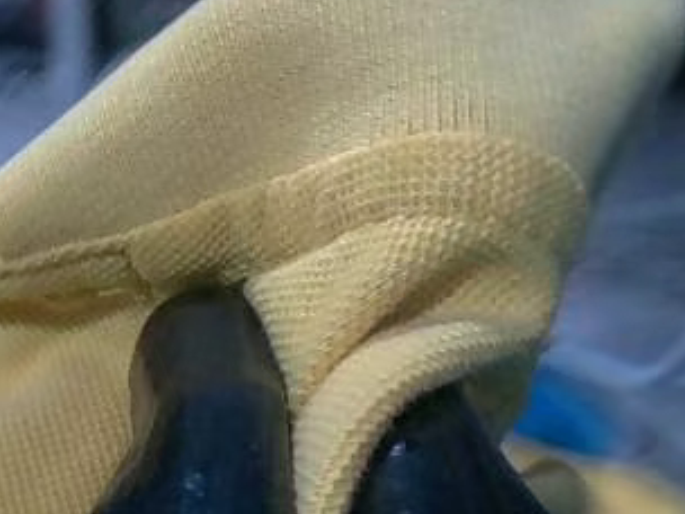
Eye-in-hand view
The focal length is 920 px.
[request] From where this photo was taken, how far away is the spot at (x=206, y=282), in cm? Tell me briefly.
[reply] Depth: 9.3 cm.
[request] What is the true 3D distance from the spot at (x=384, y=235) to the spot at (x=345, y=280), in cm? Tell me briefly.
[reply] approx 0.6 cm
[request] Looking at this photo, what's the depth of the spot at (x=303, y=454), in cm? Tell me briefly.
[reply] Roughly 7.0 cm from the viewpoint.
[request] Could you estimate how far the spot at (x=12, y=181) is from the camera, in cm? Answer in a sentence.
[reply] I'd say 10.1 cm.
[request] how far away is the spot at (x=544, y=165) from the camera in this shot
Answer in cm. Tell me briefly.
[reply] Close to 8.7 cm.
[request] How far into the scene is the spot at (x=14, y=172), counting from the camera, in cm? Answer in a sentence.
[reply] I'd say 10.1 cm.
